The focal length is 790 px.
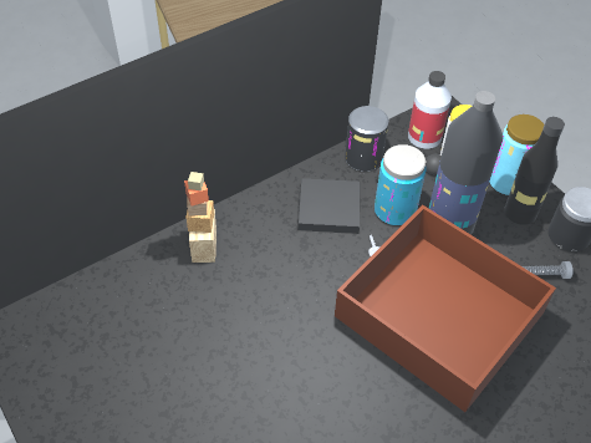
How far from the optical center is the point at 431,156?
150.9cm

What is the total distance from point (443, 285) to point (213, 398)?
44.0 cm

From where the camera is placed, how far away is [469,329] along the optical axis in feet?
4.314

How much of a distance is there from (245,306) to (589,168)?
1732 mm

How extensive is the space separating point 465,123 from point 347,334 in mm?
390

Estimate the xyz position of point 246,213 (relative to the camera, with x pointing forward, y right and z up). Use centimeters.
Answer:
(146.1, -9.0, 1.5)

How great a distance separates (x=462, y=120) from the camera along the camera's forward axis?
4.092ft

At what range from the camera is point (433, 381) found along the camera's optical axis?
1234mm

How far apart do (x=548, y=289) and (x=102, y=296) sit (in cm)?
74.0

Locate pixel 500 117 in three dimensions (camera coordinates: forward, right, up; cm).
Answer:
(280.6, 72.6, 36.8)

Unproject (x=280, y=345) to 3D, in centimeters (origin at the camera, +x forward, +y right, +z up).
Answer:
(129.1, -2.5, -20.3)

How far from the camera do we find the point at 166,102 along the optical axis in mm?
1574

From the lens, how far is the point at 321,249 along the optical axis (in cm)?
141.3

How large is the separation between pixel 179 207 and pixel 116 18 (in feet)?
3.968

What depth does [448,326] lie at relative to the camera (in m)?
1.317

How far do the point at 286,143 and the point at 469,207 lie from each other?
2.162 feet

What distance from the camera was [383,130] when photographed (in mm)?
1453

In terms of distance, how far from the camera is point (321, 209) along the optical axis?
1441 millimetres
